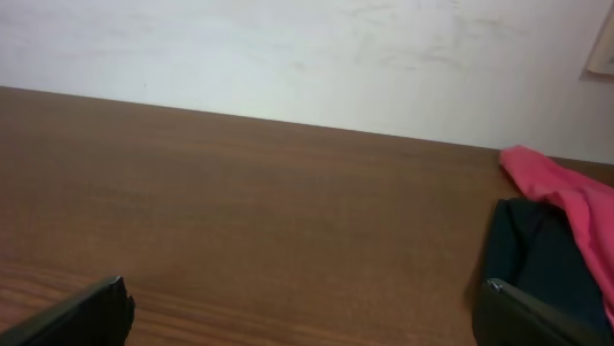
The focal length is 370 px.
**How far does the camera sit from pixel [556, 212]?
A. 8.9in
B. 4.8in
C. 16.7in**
C

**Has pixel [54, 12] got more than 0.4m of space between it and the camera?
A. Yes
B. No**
A

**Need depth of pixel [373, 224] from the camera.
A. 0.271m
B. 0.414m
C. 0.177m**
B

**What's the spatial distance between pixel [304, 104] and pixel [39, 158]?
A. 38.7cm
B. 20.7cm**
A

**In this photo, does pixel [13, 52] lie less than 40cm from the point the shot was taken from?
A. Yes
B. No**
B

